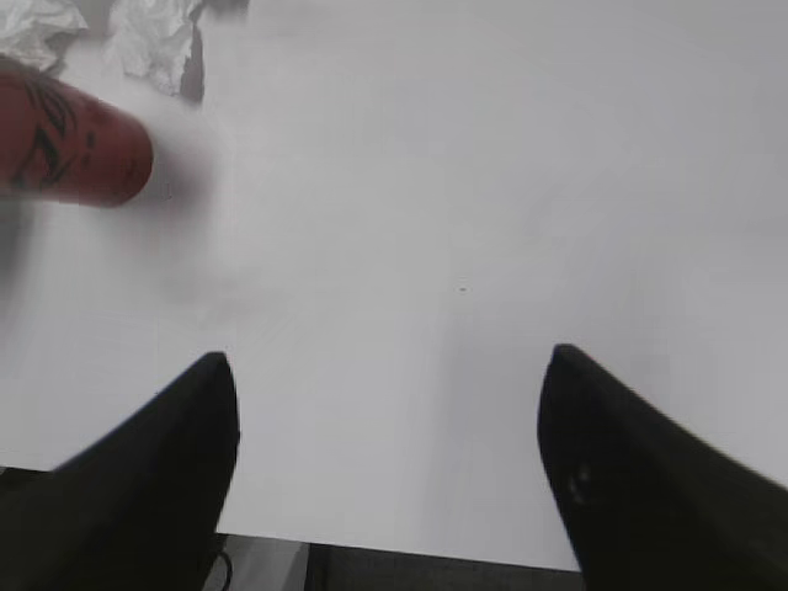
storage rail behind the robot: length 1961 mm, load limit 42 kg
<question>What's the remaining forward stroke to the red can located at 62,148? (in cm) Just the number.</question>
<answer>14.8</answer>
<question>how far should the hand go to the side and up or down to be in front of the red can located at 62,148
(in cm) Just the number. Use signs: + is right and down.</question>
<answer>-13.0, -1.7</answer>
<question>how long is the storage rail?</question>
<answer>The storage rail is 1961 mm long.</answer>
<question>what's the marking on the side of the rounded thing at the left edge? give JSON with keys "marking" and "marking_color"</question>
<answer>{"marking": "bold curved line artwork", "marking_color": "black"}</answer>
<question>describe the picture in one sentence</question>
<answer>Two dark gripper fingers hang over a mostly empty white surface, with a red cylindrical object lying at the left edge and crumpled white paper or tissue at the upper left.</answer>
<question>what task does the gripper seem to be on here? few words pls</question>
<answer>probably picking up or clearing tabletop items</answer>
